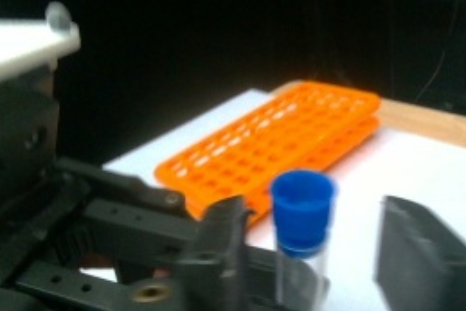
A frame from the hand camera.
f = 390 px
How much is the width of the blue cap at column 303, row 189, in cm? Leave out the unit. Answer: 1.3
